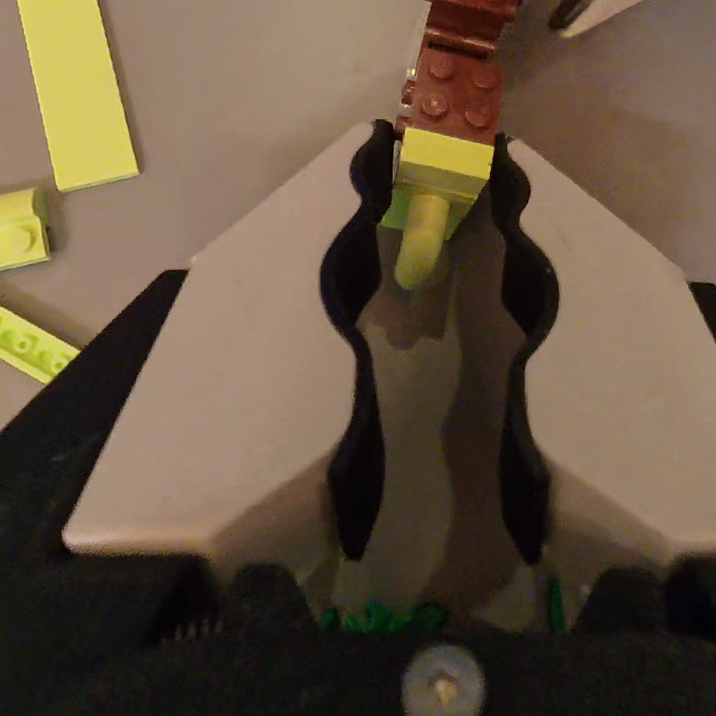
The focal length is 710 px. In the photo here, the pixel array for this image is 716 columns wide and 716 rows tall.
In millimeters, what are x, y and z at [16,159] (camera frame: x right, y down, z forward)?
(-71, -44, 156)

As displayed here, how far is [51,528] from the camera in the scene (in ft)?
0.242

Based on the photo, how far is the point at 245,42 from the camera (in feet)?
0.524

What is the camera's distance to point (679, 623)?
0.220 feet

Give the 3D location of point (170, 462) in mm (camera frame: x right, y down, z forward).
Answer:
(-18, 9, 78)

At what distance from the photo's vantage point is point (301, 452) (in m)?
0.076

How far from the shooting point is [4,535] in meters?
0.074

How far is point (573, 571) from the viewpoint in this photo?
78 millimetres

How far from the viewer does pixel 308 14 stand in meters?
0.161

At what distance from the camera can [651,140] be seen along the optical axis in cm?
16.3

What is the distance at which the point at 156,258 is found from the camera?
156 mm
